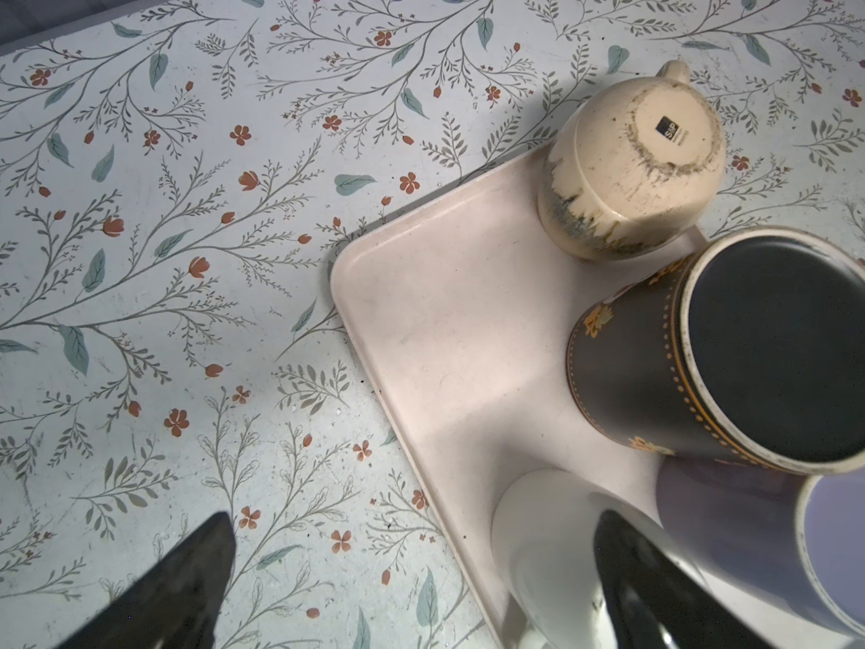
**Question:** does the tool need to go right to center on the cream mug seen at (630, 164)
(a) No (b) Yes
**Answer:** b

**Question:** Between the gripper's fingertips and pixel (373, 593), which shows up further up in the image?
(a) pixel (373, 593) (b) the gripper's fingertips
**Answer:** b

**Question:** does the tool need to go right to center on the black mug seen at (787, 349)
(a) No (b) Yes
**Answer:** b

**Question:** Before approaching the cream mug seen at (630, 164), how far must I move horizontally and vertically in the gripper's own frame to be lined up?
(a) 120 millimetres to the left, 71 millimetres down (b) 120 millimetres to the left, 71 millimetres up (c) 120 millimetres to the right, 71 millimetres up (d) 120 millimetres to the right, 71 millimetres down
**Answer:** c

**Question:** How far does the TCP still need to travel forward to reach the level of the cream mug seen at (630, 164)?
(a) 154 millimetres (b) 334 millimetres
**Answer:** a

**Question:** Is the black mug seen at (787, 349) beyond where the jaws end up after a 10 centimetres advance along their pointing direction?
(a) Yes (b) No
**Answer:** b

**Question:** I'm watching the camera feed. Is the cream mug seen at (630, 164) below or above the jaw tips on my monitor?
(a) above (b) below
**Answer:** a

